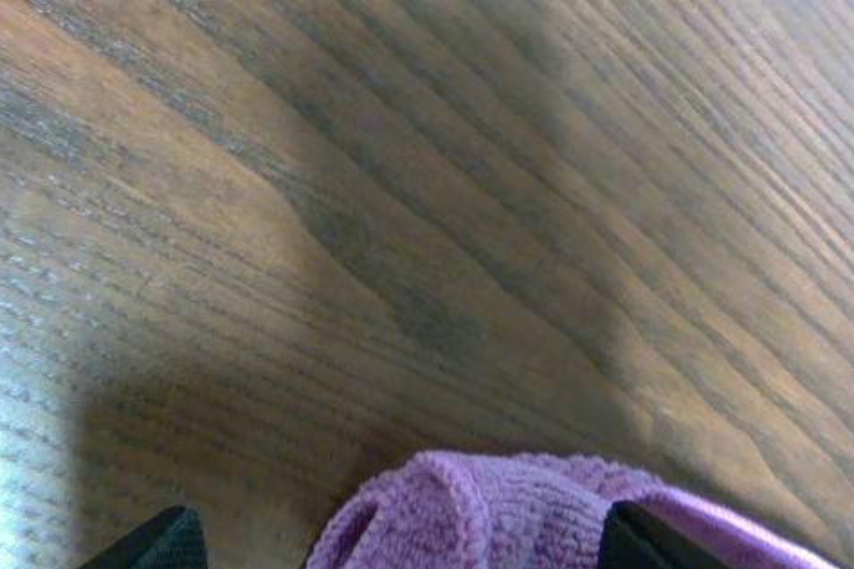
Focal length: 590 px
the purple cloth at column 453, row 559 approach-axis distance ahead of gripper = 0.3 in
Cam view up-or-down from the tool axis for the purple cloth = Down
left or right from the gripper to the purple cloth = Right
